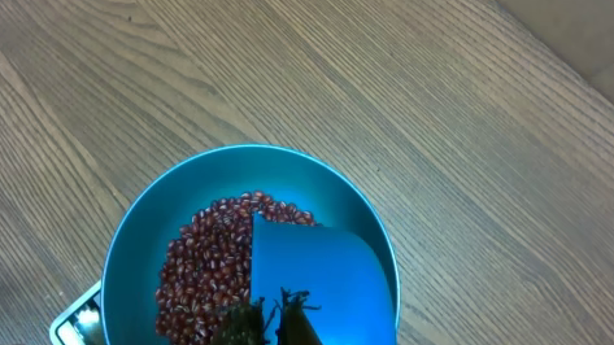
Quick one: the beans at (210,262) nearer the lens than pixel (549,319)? yes
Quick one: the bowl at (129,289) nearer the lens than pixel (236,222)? yes
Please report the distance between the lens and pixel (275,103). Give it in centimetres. around 36.8 cm
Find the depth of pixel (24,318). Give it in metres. around 0.313 m
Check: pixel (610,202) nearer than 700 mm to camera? yes
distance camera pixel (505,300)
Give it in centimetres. around 34.5 cm
